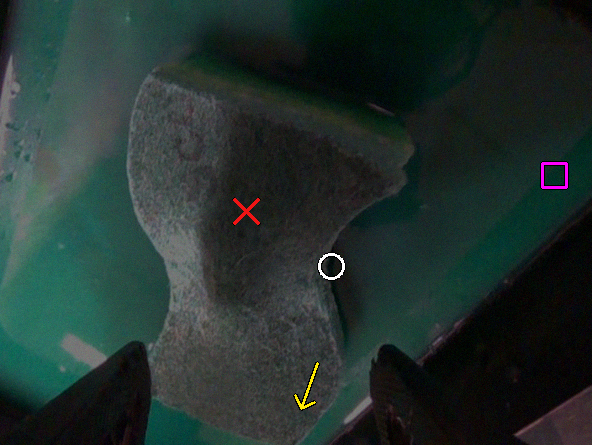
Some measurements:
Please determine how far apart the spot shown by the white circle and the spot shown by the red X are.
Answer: 0.047 m
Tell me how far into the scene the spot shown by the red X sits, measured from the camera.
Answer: 0.101 m
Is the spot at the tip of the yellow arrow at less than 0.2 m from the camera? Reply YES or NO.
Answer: YES
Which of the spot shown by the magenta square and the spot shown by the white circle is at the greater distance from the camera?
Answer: the spot shown by the white circle
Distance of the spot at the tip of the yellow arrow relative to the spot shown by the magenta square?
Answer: 0.104 m
